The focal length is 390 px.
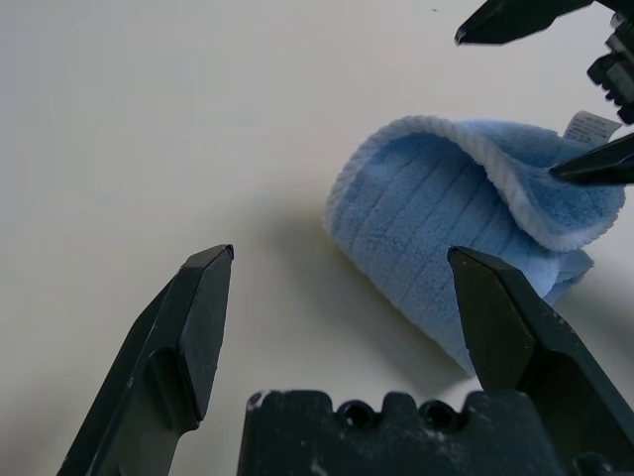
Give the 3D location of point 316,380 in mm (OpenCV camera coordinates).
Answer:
(0, 70, 196)

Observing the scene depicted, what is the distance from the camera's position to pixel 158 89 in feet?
0.938

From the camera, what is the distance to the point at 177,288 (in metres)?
0.092

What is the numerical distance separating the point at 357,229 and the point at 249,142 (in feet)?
0.372

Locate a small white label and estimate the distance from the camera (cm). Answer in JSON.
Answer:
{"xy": [591, 125], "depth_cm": 20.1}

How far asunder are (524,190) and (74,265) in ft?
0.738

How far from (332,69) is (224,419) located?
28.0 cm

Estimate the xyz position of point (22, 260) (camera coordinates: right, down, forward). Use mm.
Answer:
(-154, 10, 202)

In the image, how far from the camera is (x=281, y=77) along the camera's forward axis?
12.45 inches

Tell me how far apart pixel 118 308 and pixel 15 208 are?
8.8 centimetres

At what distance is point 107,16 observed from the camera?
1.057ft

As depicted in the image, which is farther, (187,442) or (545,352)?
(187,442)

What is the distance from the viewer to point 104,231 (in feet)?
0.717

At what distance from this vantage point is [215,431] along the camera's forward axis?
0.577 ft

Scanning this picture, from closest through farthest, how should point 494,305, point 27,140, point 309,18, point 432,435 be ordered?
point 432,435, point 494,305, point 27,140, point 309,18

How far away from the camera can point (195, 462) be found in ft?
0.554

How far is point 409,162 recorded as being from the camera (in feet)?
0.667

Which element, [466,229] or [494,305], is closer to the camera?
[494,305]
